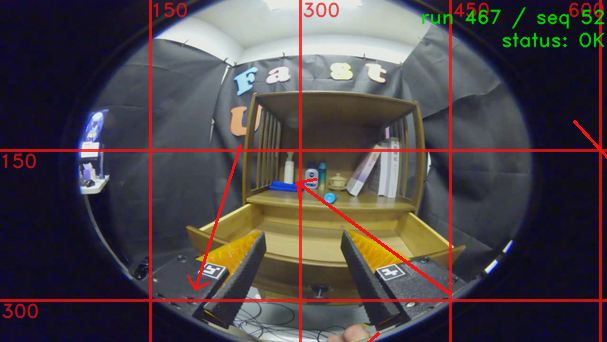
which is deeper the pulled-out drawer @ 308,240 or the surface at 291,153 the surface at 291,153
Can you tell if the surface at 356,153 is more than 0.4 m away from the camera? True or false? true
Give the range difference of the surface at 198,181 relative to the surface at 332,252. ~0.615 m
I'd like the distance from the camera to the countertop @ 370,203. ~0.452 m
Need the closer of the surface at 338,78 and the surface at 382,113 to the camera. the surface at 382,113
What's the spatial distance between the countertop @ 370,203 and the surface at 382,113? ~0.396 m
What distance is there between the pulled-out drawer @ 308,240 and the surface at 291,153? ~0.476 m
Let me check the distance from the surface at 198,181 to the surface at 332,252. ~1.124 m
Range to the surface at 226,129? ~1.065 m
